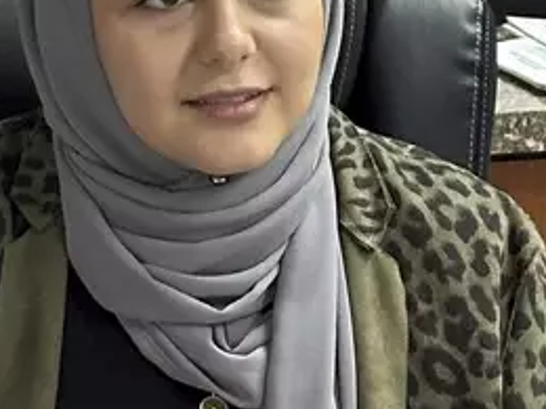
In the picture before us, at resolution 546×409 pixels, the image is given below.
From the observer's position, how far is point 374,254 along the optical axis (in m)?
1.69

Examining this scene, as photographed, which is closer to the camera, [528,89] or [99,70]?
[99,70]

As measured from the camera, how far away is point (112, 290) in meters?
1.64

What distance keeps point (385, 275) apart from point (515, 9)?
103 cm

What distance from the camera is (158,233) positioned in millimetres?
1652

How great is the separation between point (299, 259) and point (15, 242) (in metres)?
0.21

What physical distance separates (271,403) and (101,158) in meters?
0.22

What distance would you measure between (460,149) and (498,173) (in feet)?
1.49

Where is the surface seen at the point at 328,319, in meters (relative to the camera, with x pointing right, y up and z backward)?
(0.04, -0.08, -1.65)

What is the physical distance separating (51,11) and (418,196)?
0.31 m

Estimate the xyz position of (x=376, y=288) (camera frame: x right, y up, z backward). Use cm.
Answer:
(8, -6, -168)

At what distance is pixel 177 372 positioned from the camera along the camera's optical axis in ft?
5.37

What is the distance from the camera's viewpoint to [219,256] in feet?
5.40

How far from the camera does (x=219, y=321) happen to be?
1.64 meters

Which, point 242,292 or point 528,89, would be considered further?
point 528,89

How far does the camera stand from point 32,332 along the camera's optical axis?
165 cm

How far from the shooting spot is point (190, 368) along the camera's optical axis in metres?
1.63

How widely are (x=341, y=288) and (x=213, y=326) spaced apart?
10 centimetres

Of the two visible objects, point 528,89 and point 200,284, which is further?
point 528,89

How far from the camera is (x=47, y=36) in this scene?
1654 mm

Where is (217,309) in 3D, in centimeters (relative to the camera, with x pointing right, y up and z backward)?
(-4, -8, -164)
